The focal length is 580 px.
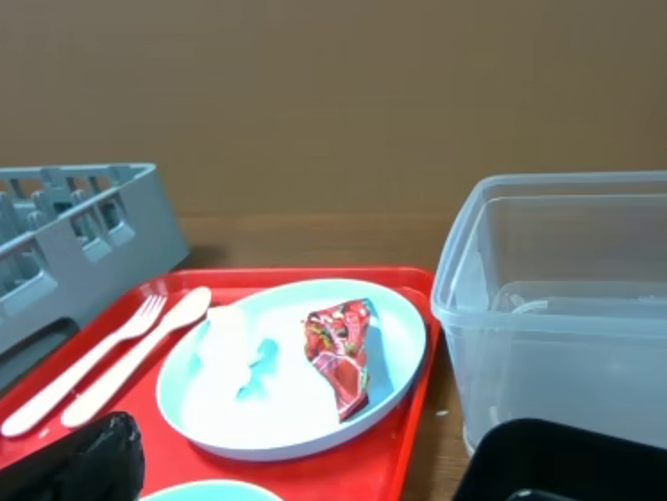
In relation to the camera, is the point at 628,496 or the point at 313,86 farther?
the point at 313,86

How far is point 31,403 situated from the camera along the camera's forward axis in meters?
0.45

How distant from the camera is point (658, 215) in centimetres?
37.4

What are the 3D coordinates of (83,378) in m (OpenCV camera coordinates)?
(-0.183, 0.095, 0.466)

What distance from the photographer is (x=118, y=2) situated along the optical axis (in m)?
0.66

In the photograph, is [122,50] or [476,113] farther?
[122,50]

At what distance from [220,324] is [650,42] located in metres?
0.44

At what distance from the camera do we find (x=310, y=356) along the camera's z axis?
0.42 metres

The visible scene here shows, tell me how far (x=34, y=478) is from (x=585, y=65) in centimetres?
55.1

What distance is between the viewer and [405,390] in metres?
0.35

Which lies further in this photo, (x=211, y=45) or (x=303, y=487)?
(x=211, y=45)

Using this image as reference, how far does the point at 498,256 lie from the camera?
420 mm

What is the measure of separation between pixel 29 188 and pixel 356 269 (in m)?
0.42

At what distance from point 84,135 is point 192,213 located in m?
0.16

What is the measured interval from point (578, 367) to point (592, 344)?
0.053 feet

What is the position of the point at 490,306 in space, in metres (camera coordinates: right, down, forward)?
(0.115, 0.041, 0.412)

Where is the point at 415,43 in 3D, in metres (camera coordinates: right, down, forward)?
(0.082, -0.204, 0.561)

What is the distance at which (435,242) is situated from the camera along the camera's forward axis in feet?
1.85

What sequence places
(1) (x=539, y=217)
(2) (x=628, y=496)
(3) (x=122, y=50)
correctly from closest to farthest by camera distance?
(2) (x=628, y=496) < (1) (x=539, y=217) < (3) (x=122, y=50)

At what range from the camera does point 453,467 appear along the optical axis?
320 millimetres

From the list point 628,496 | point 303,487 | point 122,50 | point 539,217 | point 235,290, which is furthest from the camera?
point 122,50

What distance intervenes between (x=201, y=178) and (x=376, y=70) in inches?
10.46

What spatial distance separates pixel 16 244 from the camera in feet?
1.58
